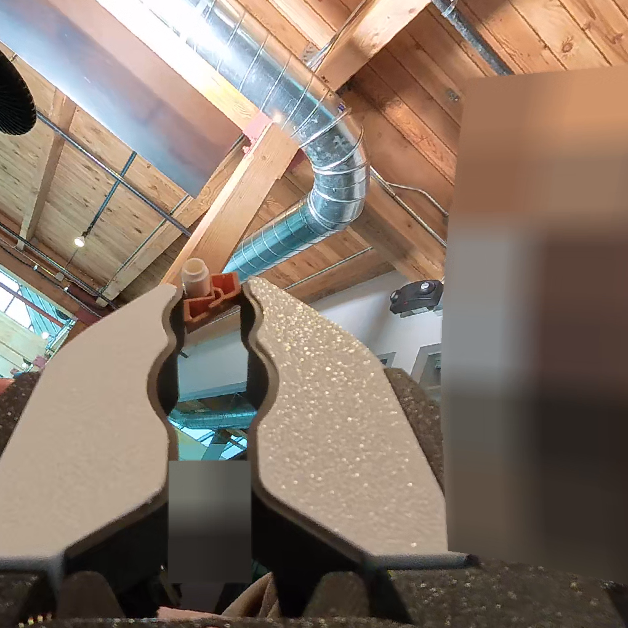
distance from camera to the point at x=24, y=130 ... 159 centimetres.
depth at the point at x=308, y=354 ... 10 centimetres.
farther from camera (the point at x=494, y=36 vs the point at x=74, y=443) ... The point at x=494, y=36.
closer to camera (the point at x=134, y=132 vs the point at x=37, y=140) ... The point at x=134, y=132.
